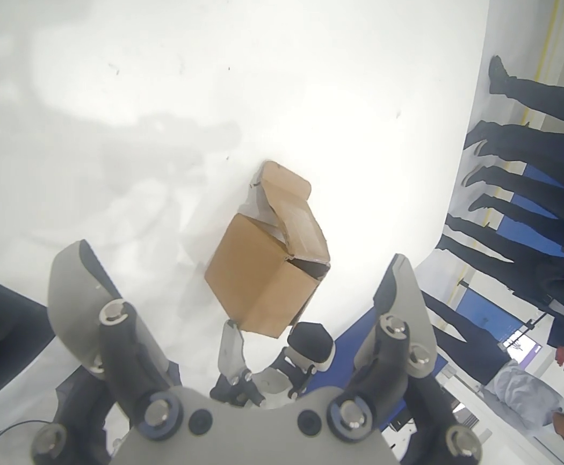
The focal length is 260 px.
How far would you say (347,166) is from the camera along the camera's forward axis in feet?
1.07

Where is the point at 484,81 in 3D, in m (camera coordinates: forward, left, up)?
(1.610, -1.227, 0.916)

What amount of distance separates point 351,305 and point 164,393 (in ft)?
1.83

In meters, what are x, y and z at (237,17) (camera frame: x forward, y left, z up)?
(0.175, 0.030, 0.147)

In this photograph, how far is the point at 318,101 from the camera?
252 mm

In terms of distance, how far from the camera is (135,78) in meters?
0.16

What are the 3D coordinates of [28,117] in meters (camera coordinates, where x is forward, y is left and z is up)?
(0.131, 0.146, 0.067)

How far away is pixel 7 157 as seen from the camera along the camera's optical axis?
0.13 m

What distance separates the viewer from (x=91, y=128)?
0.15 meters

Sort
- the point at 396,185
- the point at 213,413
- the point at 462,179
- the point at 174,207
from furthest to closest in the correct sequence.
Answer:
1. the point at 462,179
2. the point at 396,185
3. the point at 174,207
4. the point at 213,413

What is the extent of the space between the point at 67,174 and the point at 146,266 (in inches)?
3.93

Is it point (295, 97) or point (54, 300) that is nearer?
point (54, 300)

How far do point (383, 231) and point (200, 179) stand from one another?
364 mm

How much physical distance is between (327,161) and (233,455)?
0.939ft

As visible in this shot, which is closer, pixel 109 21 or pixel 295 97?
pixel 109 21

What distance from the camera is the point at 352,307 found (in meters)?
0.59

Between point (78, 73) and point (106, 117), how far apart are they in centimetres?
2.7

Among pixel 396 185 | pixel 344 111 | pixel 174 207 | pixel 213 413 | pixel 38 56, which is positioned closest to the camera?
pixel 213 413

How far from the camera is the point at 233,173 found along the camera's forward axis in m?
0.23

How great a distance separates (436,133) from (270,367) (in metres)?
0.41

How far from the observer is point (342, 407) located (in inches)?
2.38

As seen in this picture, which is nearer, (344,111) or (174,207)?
(174,207)

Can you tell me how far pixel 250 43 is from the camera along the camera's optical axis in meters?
0.19
